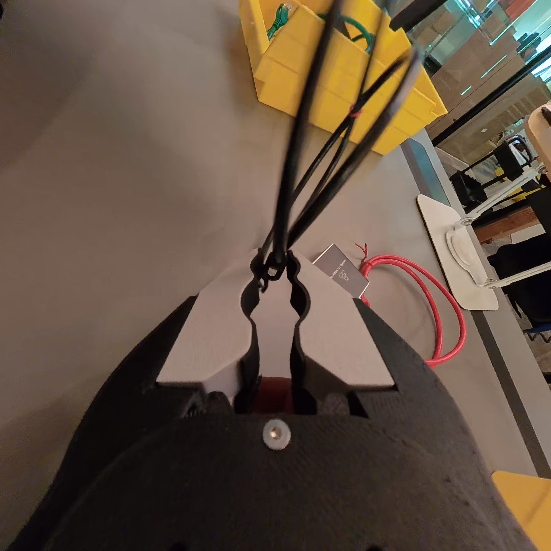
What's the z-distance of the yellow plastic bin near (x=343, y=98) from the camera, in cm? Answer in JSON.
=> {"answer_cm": 31.2}
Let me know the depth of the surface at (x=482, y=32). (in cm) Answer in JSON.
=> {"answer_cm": 235.0}
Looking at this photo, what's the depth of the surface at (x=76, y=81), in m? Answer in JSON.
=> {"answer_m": 0.191}
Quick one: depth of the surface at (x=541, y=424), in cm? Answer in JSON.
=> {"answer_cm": 36.1}
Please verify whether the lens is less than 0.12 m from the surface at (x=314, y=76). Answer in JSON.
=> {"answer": true}
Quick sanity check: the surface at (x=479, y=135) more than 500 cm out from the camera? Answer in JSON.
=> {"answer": false}
